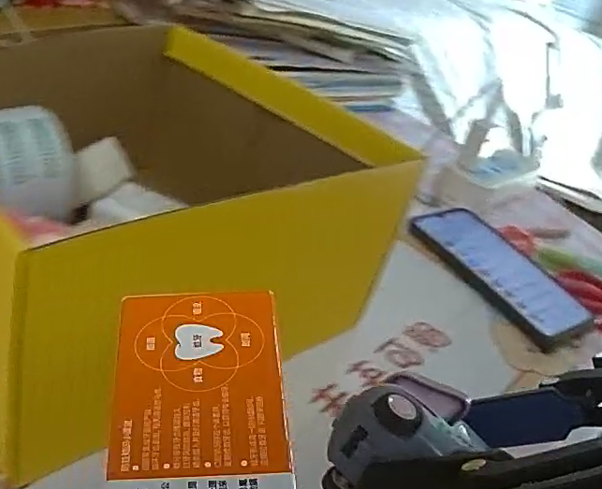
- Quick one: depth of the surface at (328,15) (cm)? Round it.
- About 68 cm.
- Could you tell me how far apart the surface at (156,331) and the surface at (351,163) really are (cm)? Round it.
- About 27 cm.
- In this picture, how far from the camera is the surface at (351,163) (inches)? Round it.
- About 16 in.
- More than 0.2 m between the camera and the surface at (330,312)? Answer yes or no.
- Yes.
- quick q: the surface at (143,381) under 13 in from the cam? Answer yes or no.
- Yes.
